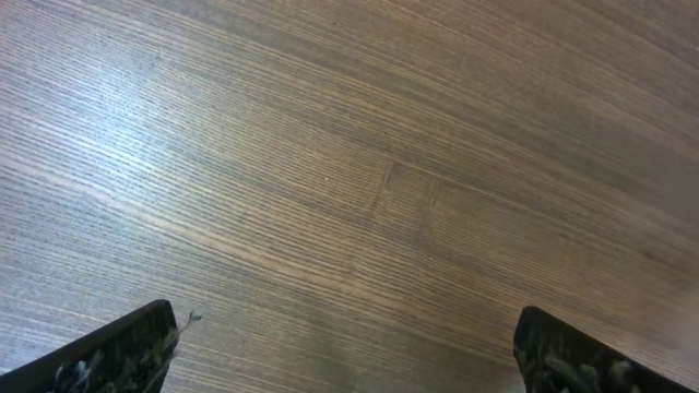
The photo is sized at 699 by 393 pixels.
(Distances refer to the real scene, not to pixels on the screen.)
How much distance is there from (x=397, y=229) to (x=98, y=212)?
0.182m

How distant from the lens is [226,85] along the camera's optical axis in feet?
0.748

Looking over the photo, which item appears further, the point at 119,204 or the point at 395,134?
the point at 395,134

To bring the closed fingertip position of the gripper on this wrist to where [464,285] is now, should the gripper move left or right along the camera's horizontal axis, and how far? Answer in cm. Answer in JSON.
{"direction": "right", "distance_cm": 8.0}

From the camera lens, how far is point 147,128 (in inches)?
8.51

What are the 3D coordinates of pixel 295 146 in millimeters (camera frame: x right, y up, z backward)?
(-36, 33, -232)

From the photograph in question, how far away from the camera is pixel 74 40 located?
21.4 cm

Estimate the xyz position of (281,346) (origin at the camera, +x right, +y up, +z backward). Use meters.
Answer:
(-0.042, -0.091, -0.216)

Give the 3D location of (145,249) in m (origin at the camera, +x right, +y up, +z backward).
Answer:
(-0.121, -0.031, -0.208)

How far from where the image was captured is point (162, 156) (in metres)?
0.216

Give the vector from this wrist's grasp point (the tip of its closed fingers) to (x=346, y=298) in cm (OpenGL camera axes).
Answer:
(-0.1, -3.1, -13.2)

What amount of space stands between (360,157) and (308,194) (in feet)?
0.142

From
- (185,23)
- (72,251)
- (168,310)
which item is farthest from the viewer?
(185,23)

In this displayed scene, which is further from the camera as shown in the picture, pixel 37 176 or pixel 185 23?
pixel 185 23

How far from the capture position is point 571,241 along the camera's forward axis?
26.3 centimetres

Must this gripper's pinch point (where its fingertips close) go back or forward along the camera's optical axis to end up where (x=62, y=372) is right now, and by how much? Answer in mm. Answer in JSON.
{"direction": "back", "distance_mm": 36}

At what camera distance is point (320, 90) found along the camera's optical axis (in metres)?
0.240

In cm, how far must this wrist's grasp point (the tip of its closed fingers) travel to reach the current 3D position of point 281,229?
13.6

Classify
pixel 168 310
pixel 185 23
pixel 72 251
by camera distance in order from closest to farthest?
pixel 168 310 < pixel 72 251 < pixel 185 23

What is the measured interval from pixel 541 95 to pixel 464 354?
0.201 meters

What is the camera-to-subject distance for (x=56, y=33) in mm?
212

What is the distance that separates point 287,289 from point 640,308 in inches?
10.48

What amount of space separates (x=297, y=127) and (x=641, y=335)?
298 mm

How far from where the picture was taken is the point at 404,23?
257mm

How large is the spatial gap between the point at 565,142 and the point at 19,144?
14.32 inches

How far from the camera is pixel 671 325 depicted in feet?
0.888

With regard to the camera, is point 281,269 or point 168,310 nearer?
point 168,310
